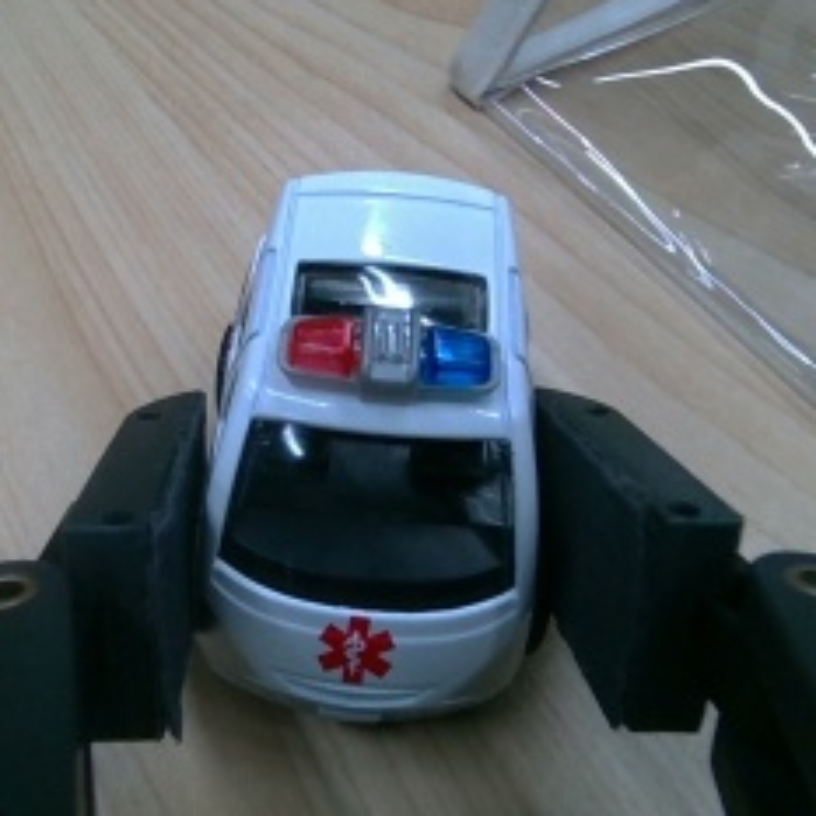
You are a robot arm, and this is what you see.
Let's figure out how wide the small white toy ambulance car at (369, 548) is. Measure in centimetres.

about 3.3 cm

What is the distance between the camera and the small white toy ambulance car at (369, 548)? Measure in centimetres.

about 7.6 cm

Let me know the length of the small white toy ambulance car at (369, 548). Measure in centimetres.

about 6.1 cm

